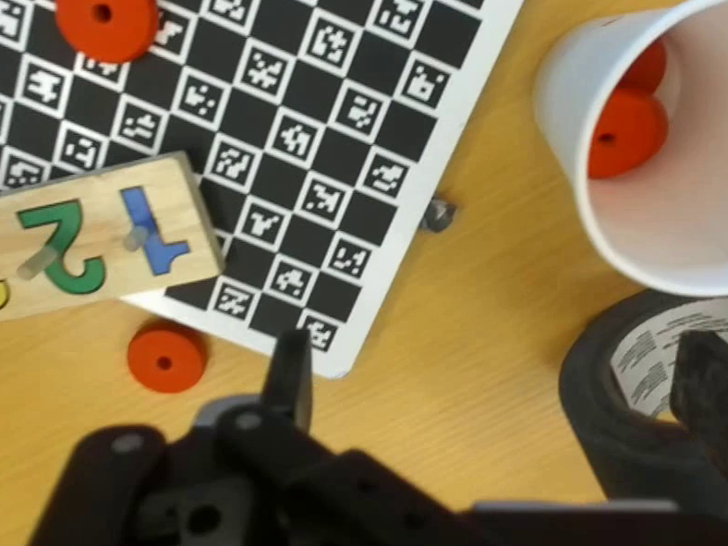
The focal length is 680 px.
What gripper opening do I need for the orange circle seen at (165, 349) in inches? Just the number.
1.4
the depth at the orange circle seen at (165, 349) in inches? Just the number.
12.5
